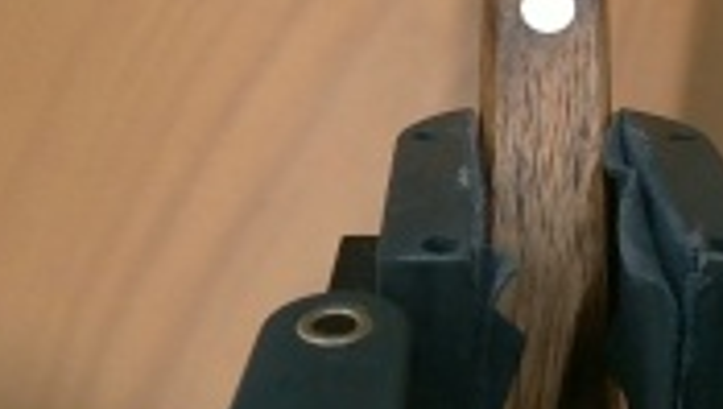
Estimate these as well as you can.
Tell me how far it is between the surface at (x=30, y=216) and the surface at (x=68, y=6).

~0.048 m

Is the surface at (x=369, y=406) more in the foreground than the surface at (x=625, y=311)?

Yes

closest to cam between the surface at (x=68, y=6) and the surface at (x=704, y=390)?

The surface at (x=704, y=390)

Depth of the surface at (x=584, y=84) from the viewer?

~0.102 m

How far away from the viewer does the surface at (x=30, y=216) sit?

~0.179 m

